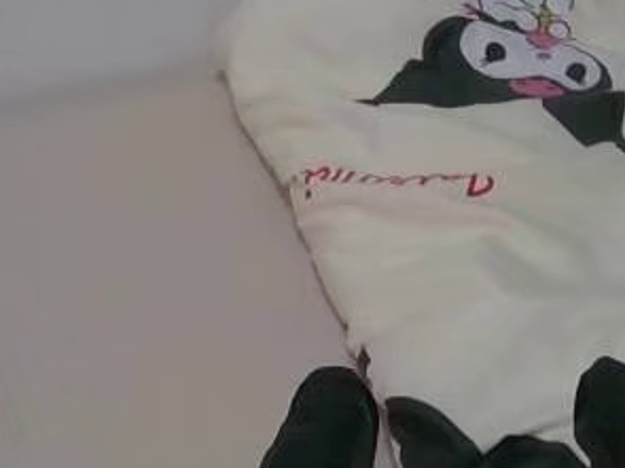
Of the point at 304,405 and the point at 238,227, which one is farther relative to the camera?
the point at 238,227

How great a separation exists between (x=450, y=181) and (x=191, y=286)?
0.625 feet

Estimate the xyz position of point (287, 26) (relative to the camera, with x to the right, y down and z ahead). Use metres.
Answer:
(-0.019, -0.168, 0.720)

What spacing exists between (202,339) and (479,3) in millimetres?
372

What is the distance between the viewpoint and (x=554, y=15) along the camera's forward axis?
28.74 inches

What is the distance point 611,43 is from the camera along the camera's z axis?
2.317 feet

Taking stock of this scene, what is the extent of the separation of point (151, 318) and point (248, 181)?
0.479ft

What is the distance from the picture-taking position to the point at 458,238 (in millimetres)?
536

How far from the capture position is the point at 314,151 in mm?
629

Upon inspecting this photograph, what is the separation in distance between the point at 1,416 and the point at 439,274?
0.279 m

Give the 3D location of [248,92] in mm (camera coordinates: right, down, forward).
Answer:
(-49, -111, 701)

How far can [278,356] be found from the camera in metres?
0.550

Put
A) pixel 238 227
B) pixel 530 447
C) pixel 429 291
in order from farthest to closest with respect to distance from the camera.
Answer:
pixel 238 227 → pixel 429 291 → pixel 530 447

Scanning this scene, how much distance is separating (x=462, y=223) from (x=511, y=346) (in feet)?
0.346

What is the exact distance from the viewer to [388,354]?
1.594ft

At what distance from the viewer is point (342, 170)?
1.992 ft

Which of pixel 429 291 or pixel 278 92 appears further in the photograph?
pixel 278 92

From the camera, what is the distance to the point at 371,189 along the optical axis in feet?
1.922

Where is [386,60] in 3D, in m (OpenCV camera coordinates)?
(0.059, -0.136, 0.687)

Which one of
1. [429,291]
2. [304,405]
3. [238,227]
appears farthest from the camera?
[238,227]

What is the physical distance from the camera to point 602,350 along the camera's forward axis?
0.460 metres

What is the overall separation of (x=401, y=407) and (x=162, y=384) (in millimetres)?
166

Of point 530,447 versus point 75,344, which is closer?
point 530,447
